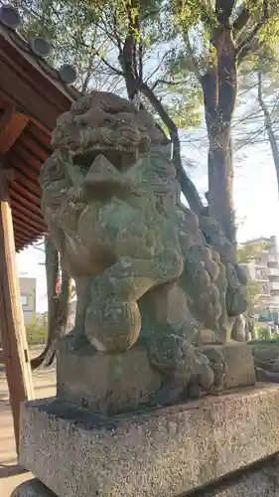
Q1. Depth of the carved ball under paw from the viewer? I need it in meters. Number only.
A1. 1.41

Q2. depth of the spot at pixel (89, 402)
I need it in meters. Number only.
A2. 1.48

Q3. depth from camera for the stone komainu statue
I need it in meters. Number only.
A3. 1.56

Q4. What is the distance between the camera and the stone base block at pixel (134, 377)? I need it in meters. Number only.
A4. 1.46

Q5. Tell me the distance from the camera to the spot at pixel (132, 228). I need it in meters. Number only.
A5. 1.56

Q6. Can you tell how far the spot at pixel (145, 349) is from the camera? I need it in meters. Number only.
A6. 1.50

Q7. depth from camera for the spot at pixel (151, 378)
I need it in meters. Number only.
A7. 1.50

